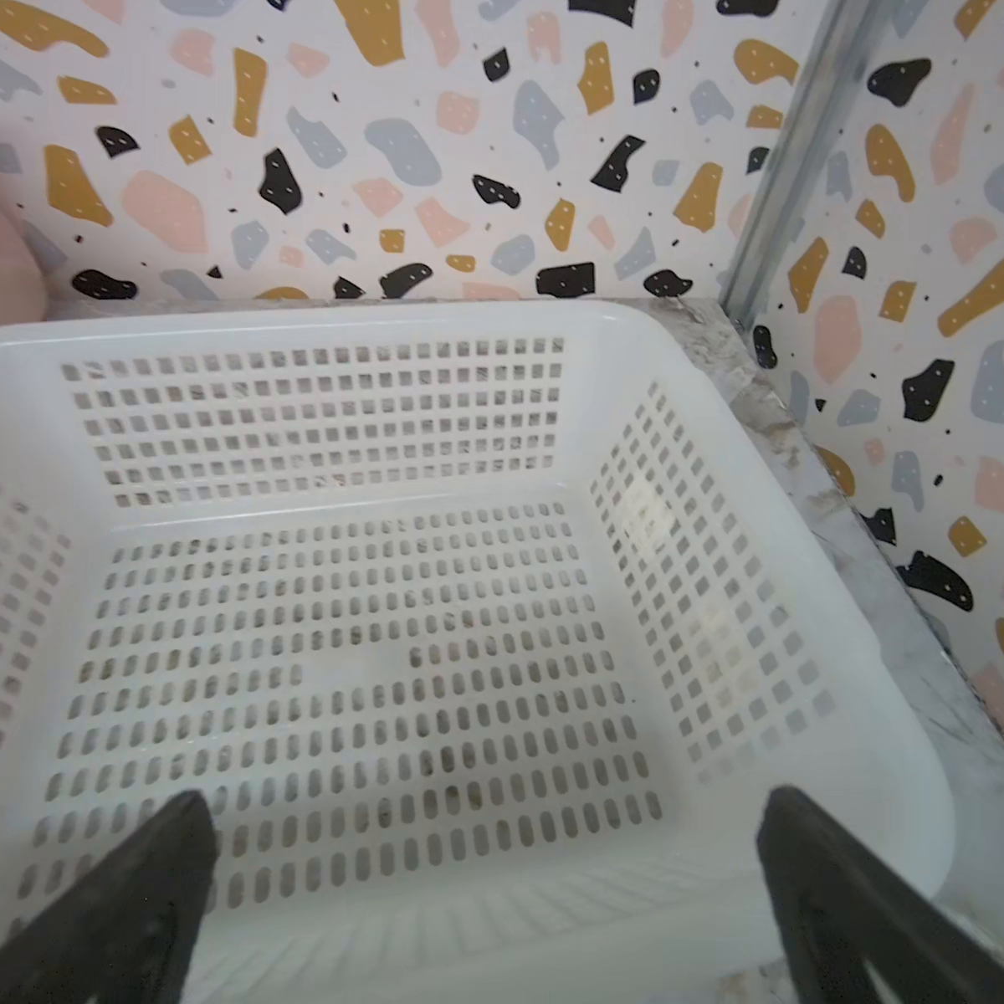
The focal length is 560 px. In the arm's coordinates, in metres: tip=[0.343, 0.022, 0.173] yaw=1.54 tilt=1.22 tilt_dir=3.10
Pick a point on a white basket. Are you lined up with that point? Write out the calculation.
White basket: pixel (308, 322)
Going straight down, the gripper lands at: (468, 955)
Error right in the image ~ -0.091 m
Error up in the image ~ 0.218 m
Image right, in the arm's axes = (cos(yaw), sin(yaw)) = (cos(1.54), sin(1.54)) = (0.031, 1.000)
Image up, in the arm's axes = (-sin(yaw), cos(yaw)) = (-1.000, 0.031)
Move = error right * image right + error up * image up = -0.091 * (0.031, 1.000) + 0.218 * (-1.000, 0.031) = (-0.221, -0.084) m
Target = tip + move = (0.343, 0.022) + (-0.221, -0.084) = (0.122, -0.062) m
Distance to move = sqrt((-0.221)**2 + (-0.084)**2) = 0.236 m
Lined up (within 0.02 m)? 0.236 >= 0.02, so no
